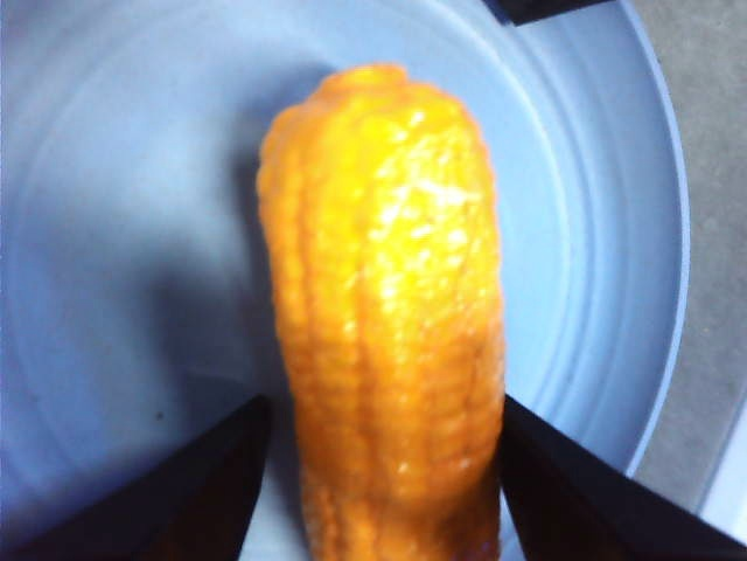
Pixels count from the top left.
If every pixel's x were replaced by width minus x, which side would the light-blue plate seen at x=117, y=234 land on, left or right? Right
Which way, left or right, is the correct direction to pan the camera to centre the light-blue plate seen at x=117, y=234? Left
